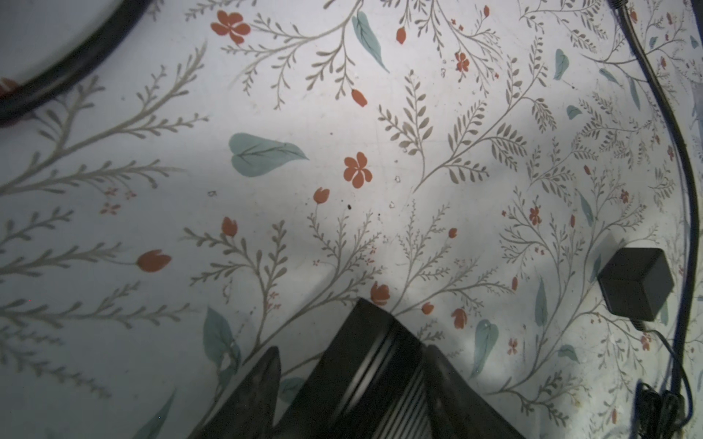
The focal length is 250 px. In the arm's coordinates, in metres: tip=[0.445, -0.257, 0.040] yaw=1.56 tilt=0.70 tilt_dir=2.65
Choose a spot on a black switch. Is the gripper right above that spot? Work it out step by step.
Black switch: at (635, 281)
Where the gripper would land: (334, 345)
Gap right in the picture ≈ 0.233 m
Gap up in the picture ≈ 0.020 m
Picture right, in the arm's axes = (cos(yaw), sin(yaw)) = (cos(1.56), sin(1.56)) = (0.011, 1.000)
Picture up, in the arm's axes = (-sin(yaw), cos(yaw)) = (-1.000, 0.011)
Move = gap right × picture right + gap up × picture up = 0.233 × (0.011, 1.000) + 0.020 × (-1.000, 0.011) = (-0.017, 0.233) m
New position = tip + move = (0.445, -0.257) + (-0.017, 0.233) = (0.428, -0.024) m
Distance to move = √((-0.017)² + 0.233²) = 0.234 m
Lined up (within 0.02 m)? 0.234 ≥ 0.02, so no
